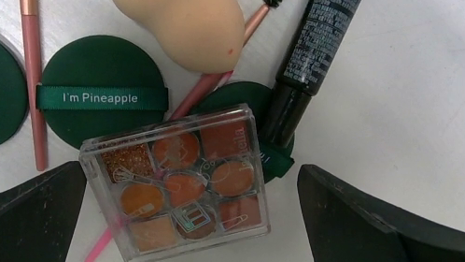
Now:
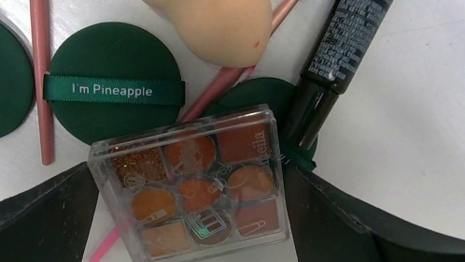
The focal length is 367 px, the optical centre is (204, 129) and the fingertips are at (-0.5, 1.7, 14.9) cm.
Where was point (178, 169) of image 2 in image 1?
[164, 165]
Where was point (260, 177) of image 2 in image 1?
[241, 172]
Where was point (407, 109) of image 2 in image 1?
[377, 108]
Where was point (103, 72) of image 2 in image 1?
[91, 81]
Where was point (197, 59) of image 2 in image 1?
[178, 67]
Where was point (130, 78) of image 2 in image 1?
[116, 86]
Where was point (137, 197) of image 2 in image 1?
[126, 192]
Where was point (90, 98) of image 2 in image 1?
[79, 106]
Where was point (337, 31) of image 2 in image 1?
[309, 38]
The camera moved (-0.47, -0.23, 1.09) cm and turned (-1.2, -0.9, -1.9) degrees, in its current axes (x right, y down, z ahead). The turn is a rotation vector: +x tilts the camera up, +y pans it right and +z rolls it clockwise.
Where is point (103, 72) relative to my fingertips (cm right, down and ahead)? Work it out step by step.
Same point in image 1: (91, 81)
Lens distortion: small
With the camera's turn undone = (91, 81) rotated by (1.2, 0.9, 1.9) degrees = (99, 70)
Disparity in x = 99 − 103 = -4 px, too small to triangulate
Depth ≈ 13.8 cm
Right of the camera = (x − centre x) × depth / focal length = (103 − 204) × 13.8 / 367 = -3.8 cm
Down from the camera = (y − centre y) × depth / focal length = (72 − 129) × 13.8 / 367 = -2.1 cm
From the fingertips = (right, down, depth) − fingertips = (-3.8, -2.1, 13.8) − (-0.5, 1.7, 14.9) = (-3.3, -3.8, -1.1) cm
Between the fingers? no
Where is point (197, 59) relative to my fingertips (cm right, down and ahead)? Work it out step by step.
Same point in image 1: (178, 67)
Lens distortion: small
With the camera's turn undone = (178, 67) rotated by (1.2, 0.9, 1.9) degrees = (186, 58)
Disparity in x = 186 − 197 = -11 px
Pixels from centre = 186 − 204 = -18 px
Depth = (focal length × move right − pixels from centre × move ahead) / disparity = (367 × (-0.47) − (-18) × 1.09) / (-11) = (-172.49 − (-19.62)) / (-11) = -152.87 / (-11) = 13.9 cm
Right of the camera = (x − centre x) × depth / focal length = (197 − 204) × 13.9 / 367 = -0.3 cm
Down from the camera = (y − centre y) × depth / focal length = (59 − 129) × 13.9 / 367 = -2.7 cm
From the fingertips = (right, down, depth) − fingertips = (-0.3, -2.7, 13.9) − (-0.5, 1.7, 14.9) = (0.2, -4.4, -1.0) cm
Between the fingers? no
